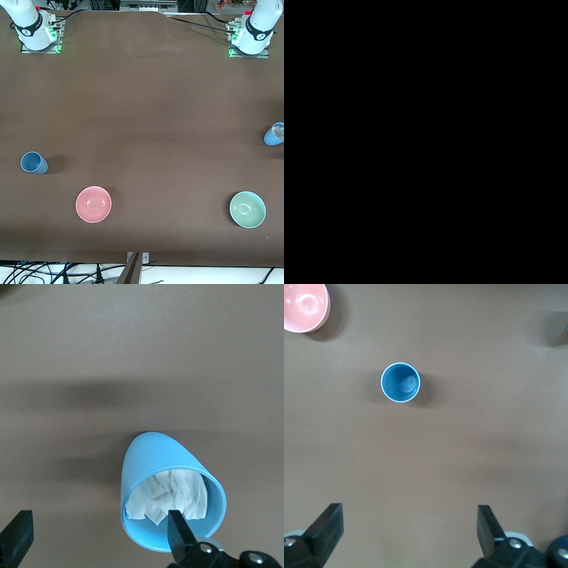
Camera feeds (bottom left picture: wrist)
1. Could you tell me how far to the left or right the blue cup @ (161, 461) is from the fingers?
0.044 m right or so.
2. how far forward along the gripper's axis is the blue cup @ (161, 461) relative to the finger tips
Estimated 0.010 m.
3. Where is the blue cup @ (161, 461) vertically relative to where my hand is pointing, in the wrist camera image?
Shift 0.037 m up to line up.
